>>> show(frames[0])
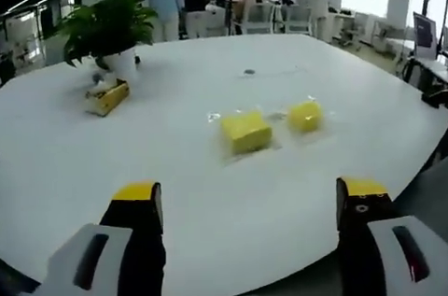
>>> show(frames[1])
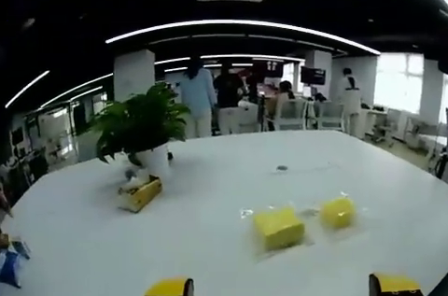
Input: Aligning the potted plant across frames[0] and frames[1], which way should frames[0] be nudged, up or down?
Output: down
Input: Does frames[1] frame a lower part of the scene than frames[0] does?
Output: no
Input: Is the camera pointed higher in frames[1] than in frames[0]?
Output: yes
